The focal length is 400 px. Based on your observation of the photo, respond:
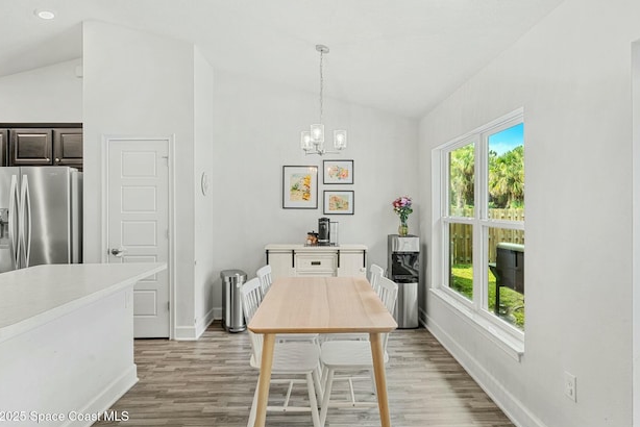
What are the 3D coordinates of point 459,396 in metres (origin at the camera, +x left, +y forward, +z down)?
(-1.00, 2.89, 1.31)

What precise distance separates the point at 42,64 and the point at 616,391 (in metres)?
5.97

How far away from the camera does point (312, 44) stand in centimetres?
349

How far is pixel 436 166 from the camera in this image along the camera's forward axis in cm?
454

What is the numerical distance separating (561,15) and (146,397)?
3519 mm

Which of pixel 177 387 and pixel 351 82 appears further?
pixel 351 82

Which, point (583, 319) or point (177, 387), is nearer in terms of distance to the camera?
point (583, 319)

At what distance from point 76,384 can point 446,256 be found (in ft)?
11.6

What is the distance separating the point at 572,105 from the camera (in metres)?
2.01

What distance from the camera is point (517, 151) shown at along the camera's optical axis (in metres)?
2.80

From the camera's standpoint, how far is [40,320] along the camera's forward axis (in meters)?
1.65

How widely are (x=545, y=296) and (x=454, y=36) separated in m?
1.77

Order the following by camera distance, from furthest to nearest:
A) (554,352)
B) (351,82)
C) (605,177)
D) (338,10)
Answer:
(351,82), (338,10), (554,352), (605,177)

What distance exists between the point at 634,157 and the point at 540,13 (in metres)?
1.06

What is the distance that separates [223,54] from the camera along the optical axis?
170 inches

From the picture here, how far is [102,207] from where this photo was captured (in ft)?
13.4

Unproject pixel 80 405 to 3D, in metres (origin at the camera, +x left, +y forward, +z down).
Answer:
(1.46, 2.47, 1.17)

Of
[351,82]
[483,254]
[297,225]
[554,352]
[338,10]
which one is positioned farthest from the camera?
[297,225]

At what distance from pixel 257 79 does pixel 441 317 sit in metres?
3.45

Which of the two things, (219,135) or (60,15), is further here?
(219,135)

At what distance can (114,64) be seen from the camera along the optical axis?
162 inches

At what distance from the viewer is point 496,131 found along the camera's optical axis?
313 cm

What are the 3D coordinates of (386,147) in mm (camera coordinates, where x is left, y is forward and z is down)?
(-829, 5061, -830)
